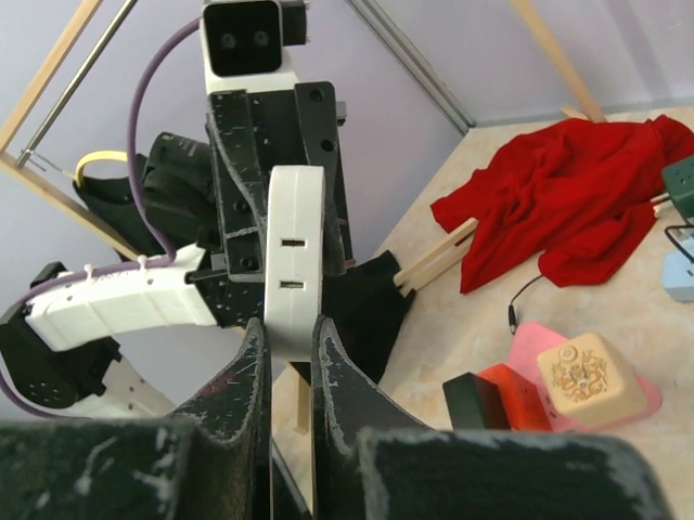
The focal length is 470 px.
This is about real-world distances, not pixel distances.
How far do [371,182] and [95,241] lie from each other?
538 mm

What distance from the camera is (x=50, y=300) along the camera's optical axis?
408mm

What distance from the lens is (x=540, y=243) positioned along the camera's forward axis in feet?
2.002

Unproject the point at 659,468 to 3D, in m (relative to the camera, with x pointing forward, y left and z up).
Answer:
(0.391, -0.249, -0.167)

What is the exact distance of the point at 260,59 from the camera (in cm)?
26.4

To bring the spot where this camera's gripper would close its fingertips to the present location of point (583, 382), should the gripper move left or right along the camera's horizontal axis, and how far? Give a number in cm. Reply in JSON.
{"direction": "right", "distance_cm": 20.2}

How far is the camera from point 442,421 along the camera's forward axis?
569mm

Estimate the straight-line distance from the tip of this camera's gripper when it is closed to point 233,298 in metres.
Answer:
0.241

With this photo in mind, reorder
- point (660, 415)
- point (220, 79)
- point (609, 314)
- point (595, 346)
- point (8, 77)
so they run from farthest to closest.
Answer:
point (8, 77)
point (609, 314)
point (660, 415)
point (595, 346)
point (220, 79)

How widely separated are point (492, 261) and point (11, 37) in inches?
30.67

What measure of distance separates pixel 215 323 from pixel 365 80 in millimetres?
690

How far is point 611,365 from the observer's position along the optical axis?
14.78 inches

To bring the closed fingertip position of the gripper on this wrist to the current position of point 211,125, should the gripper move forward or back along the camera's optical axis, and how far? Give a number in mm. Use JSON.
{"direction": "forward", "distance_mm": 91}

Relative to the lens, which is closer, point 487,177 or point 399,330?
point 399,330

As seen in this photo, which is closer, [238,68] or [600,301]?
[238,68]

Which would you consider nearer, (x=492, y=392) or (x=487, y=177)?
(x=492, y=392)

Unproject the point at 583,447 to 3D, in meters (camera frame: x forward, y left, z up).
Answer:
(0.036, -0.018, -0.014)

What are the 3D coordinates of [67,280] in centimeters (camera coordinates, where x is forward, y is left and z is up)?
(42.1, 26.4, -1.9)

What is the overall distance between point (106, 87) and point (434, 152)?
649mm

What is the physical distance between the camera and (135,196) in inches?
12.81

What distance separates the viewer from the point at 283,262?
12.4 centimetres

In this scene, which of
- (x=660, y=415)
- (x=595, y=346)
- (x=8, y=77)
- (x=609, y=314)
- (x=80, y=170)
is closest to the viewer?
(x=595, y=346)

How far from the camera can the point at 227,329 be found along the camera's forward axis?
2.997 feet

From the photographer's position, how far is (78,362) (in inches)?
17.78

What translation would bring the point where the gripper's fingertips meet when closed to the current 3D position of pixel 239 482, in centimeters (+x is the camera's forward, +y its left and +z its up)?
(-10.1, -0.5, -0.1)

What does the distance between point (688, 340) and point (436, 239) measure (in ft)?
1.405

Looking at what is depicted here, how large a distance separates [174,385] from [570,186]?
758mm
